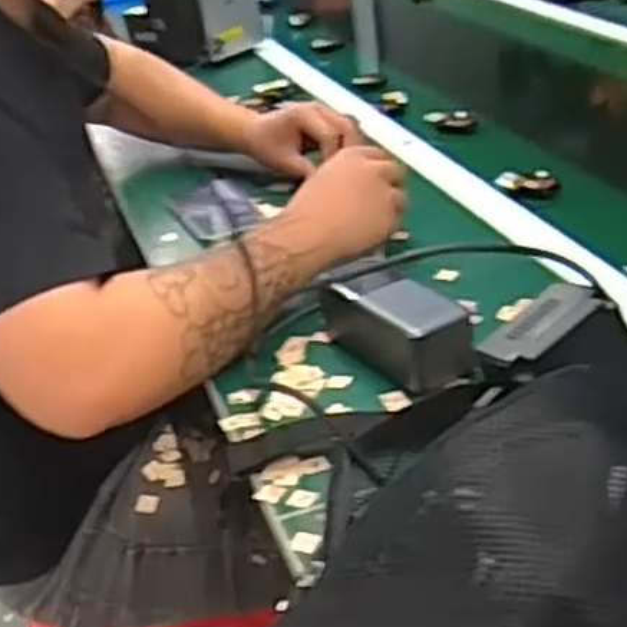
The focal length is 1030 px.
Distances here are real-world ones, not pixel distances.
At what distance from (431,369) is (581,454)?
0.214 meters

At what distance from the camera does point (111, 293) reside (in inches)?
27.95

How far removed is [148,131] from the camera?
120.0cm

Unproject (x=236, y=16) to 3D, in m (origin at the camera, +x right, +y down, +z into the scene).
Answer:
(-0.118, -0.453, 1.626)

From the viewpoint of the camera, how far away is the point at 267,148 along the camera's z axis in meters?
1.113

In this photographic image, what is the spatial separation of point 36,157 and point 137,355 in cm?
15.0

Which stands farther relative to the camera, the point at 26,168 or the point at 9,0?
the point at 9,0

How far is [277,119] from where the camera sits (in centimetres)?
108.6

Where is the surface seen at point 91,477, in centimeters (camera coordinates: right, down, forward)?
(-21.0, 15.5, 96.9)

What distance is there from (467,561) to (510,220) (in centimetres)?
53.4

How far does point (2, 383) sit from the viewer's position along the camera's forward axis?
69.9 cm

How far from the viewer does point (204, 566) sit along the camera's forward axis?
926mm

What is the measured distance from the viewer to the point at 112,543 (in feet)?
3.013

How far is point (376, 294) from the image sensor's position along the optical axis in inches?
29.32

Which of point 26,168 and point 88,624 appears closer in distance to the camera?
point 26,168

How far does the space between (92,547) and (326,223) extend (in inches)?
14.30

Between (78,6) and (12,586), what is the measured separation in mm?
1175

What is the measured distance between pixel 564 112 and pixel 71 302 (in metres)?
1.886

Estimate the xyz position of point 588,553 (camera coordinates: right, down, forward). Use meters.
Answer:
(0.129, 0.112, 0.472)

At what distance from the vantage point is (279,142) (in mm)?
1101
